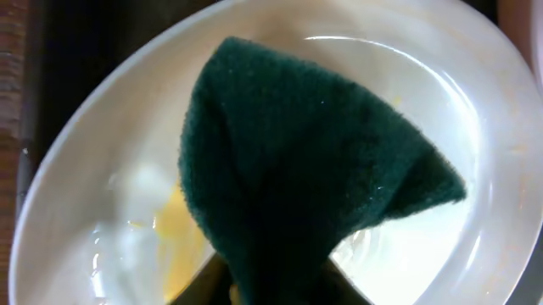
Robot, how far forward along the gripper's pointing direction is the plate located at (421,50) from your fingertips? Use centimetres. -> Close to 3.0 cm.
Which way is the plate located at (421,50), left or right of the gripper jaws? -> Right!
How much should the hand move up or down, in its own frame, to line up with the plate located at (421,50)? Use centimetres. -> It's 6.3 cm up.
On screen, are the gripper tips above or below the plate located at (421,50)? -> In the image, the gripper tips are below the plate located at (421,50).
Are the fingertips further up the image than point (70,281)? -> Yes.
